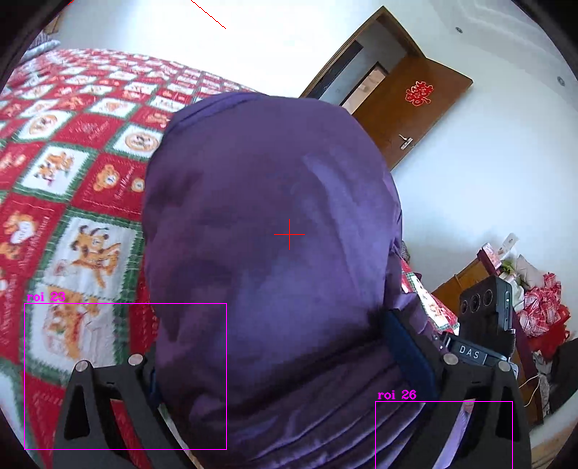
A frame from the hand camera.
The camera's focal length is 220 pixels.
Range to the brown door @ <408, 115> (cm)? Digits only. 169.4
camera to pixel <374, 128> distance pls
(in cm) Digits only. 204.1
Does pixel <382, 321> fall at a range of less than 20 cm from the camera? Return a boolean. True
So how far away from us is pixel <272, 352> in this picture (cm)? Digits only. 7.5
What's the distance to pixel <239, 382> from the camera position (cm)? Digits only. 7.1
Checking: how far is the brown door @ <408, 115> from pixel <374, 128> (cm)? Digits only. 43.8
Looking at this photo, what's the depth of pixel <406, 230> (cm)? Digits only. 179.4
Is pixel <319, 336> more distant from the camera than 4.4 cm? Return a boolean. True
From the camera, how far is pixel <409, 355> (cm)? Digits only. 7.6
